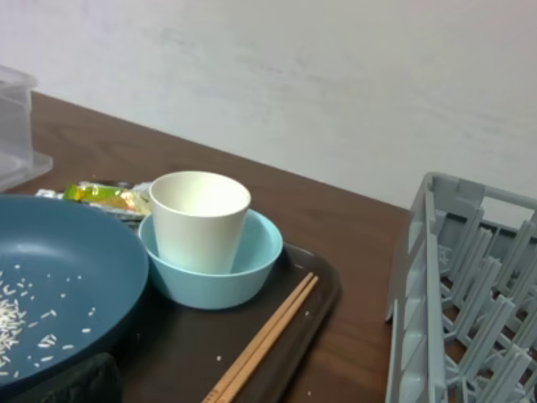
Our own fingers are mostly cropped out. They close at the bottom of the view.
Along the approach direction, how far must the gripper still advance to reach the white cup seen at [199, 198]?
About 10.1 in.
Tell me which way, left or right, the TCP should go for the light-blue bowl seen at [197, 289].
Left.
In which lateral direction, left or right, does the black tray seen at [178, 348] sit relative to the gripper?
Left.
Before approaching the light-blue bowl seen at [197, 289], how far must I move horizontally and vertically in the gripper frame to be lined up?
3.9 in to the left, 4.2 in down.
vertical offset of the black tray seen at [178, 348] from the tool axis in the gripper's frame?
5.2 in down.
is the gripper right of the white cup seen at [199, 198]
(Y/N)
Y.
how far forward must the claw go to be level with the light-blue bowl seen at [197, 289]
About 8.3 in.
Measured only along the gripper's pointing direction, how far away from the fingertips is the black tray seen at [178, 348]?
About 6.8 in.
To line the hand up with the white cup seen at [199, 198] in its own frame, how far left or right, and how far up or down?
4.0 in to the left, 1.9 in down.
